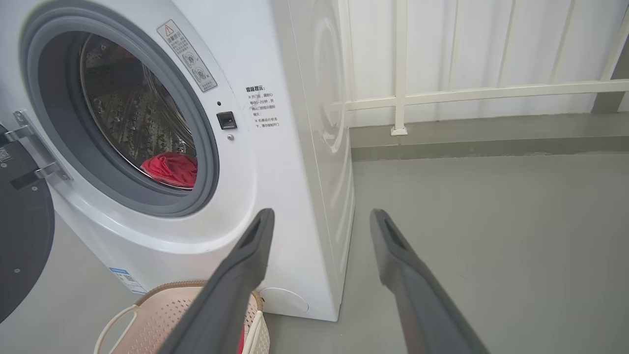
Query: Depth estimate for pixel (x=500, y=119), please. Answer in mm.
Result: Pixel (x=500, y=119) sits about 1028 millimeters away.
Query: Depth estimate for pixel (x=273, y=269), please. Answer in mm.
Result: Pixel (x=273, y=269) sits about 424 millimeters away.
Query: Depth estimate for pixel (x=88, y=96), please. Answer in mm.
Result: Pixel (x=88, y=96) sits about 420 millimeters away.
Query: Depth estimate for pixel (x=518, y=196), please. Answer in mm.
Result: Pixel (x=518, y=196) sits about 728 millimeters away.
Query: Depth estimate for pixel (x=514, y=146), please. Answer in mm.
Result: Pixel (x=514, y=146) sits about 888 millimeters away.
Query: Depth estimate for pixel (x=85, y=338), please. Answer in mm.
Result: Pixel (x=85, y=338) sits about 562 millimeters away.
